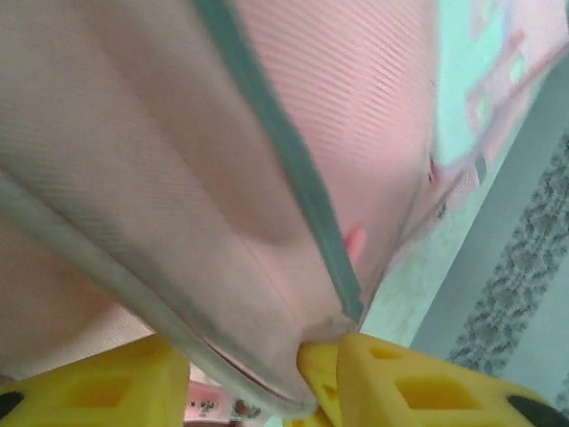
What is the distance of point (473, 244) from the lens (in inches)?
25.56

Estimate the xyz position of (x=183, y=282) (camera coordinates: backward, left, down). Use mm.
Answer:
(-91, 23, 15)

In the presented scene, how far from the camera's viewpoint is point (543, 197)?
611 mm

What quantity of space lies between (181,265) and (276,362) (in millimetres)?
52

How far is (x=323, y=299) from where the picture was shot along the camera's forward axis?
0.150 meters

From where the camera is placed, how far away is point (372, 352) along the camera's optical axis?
83 millimetres

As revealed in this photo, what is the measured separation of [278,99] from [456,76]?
11.8cm

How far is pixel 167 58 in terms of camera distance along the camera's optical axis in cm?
8.4

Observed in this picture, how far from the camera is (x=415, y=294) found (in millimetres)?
519

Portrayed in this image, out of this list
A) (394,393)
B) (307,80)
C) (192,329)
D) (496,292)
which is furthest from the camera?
(496,292)

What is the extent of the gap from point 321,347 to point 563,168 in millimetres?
607

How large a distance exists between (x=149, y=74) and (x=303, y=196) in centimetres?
5.9

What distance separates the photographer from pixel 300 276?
5.39 inches

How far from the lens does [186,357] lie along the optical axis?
0.091 m

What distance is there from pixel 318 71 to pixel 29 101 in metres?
0.076

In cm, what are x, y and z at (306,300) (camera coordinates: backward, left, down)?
(-14.4, -0.7, 3.0)

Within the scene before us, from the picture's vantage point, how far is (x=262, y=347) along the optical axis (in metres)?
0.119

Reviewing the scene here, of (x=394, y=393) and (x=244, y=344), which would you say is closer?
(x=394, y=393)

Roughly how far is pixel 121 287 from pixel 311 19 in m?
0.082

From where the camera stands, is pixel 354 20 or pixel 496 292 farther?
pixel 496 292

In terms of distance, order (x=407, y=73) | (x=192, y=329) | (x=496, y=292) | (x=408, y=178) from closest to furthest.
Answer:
1. (x=192, y=329)
2. (x=407, y=73)
3. (x=408, y=178)
4. (x=496, y=292)

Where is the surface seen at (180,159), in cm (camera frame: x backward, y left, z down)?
(-9.4, 2.4, -1.3)

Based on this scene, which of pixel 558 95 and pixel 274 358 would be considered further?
pixel 558 95
